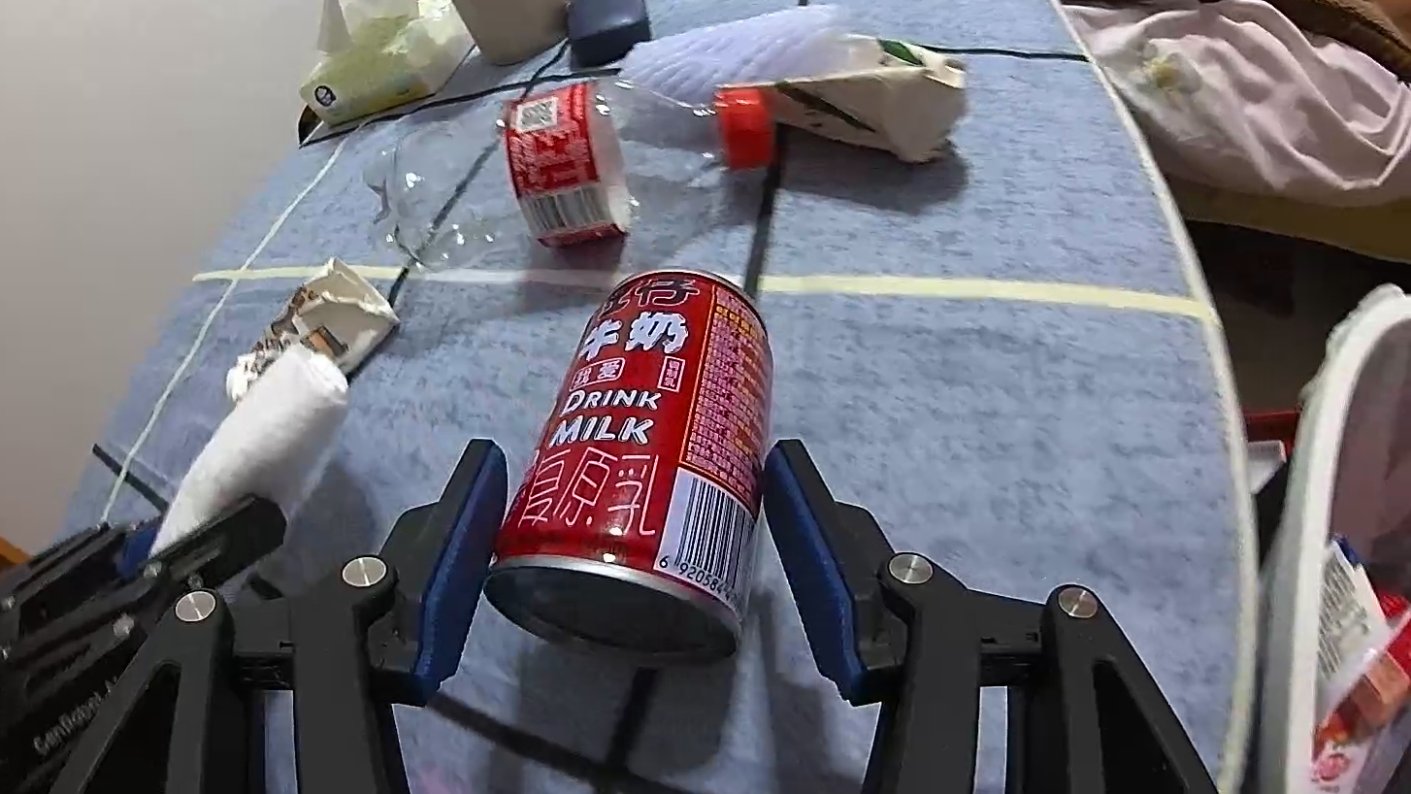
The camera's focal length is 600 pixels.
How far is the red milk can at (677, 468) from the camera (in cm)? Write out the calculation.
True span ≈ 4.3 cm
Edge pixels: (541, 438), (759, 487)
Apparent span = √((759 − 541)² + (487 − 438)²) = 223 px
Distance = focal length × true span / apparent span = 600 × 4.3 / 223 = 11.6 cm
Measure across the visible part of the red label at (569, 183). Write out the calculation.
True span ≈ 5.6 cm
Edge pixels: (551, 91), (581, 243)
Apparent span = √((581 − 551)² + (243 − 91)²) = 155 px
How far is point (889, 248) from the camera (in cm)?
18.3
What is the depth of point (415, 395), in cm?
21.4
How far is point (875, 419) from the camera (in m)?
0.150
